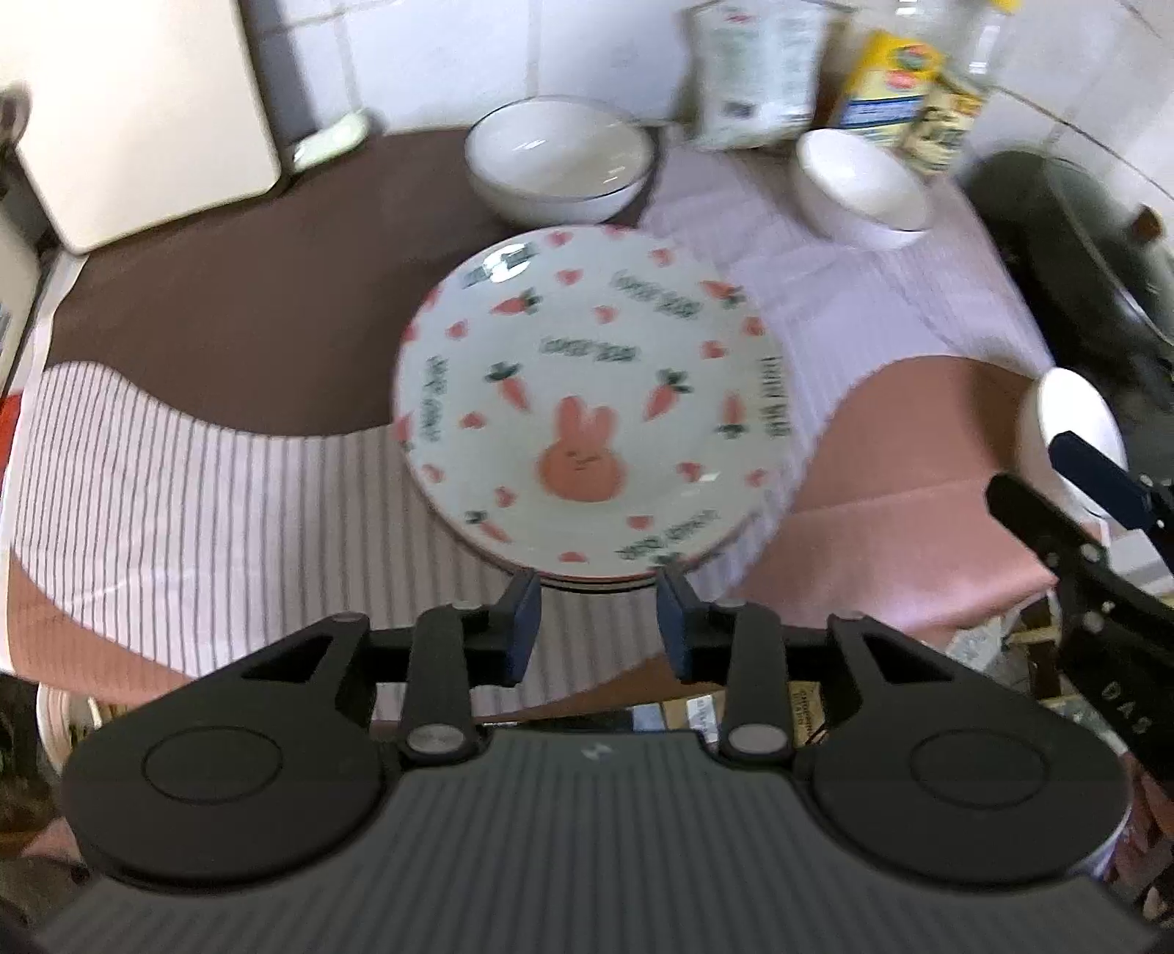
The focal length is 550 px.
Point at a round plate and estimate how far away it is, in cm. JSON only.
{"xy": [593, 398], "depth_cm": 29.2}
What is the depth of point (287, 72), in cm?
30.3
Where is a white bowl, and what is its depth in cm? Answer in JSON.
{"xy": [858, 197], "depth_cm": 38.1}
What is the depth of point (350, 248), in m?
0.337
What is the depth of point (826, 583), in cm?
29.4
